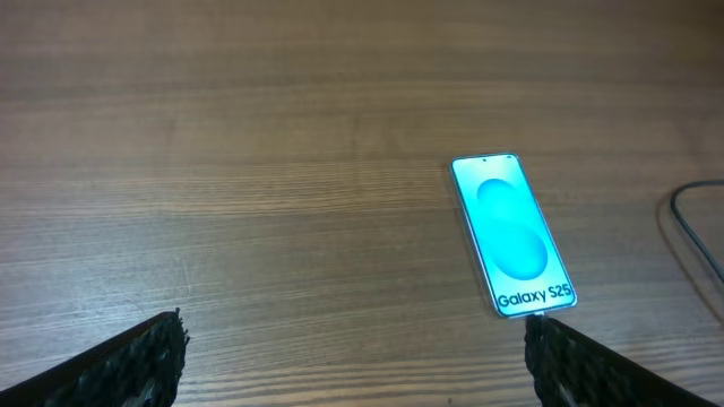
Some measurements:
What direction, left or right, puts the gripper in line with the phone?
Right

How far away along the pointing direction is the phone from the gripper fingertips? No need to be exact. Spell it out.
Seven inches

